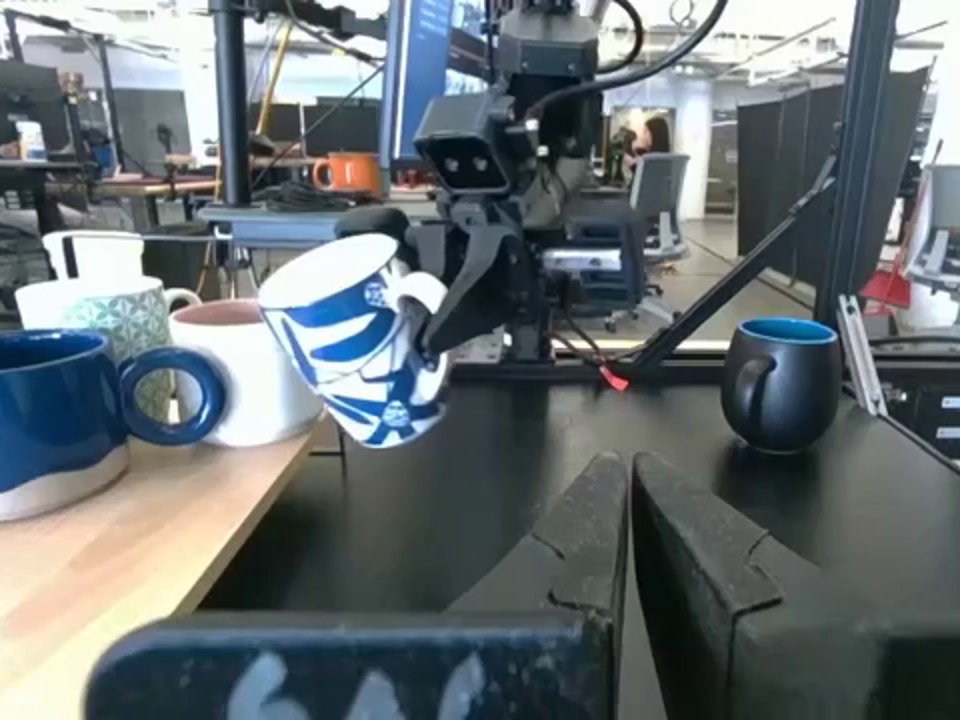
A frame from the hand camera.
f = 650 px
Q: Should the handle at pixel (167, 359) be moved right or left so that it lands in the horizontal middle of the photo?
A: right
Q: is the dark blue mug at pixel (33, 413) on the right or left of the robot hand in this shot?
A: left
